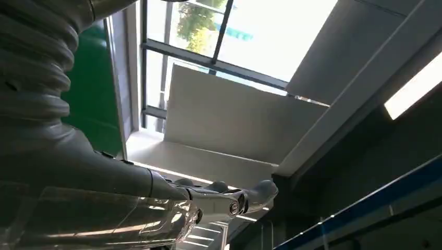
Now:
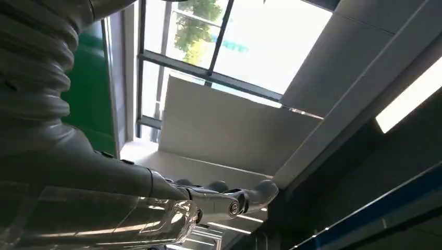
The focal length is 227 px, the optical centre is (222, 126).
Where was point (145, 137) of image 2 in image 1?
[150, 127]
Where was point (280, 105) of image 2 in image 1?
[286, 93]
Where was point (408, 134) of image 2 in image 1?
[418, 121]
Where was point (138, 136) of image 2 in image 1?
[144, 126]
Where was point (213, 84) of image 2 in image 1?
[218, 73]
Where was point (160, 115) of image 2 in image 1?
[165, 105]
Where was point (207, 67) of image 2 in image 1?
[211, 55]
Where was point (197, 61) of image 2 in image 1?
[201, 50]
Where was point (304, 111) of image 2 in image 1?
[310, 99]
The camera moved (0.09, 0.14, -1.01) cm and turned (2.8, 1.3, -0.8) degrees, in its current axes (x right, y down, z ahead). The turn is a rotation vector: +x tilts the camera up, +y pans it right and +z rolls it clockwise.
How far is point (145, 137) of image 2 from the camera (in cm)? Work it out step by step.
In image 1: (150, 127)
Lens distortion: small
Without the rotation = (150, 127) rotated by (-2.8, -1.3, 0.8) degrees = (144, 137)
Shift in x = 144 - 145 = -1 px, too small to triangulate
Depth by eye ≈ 412.0 cm
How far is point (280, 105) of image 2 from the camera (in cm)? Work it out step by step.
In image 1: (286, 93)
Lens distortion: small
Without the rotation = (286, 93) rotated by (-2.8, -1.3, 0.8) degrees = (280, 105)
Shift in x = 280 - 280 = 0 px, too small to triangulate
Depth by eye ≈ 318.9 cm
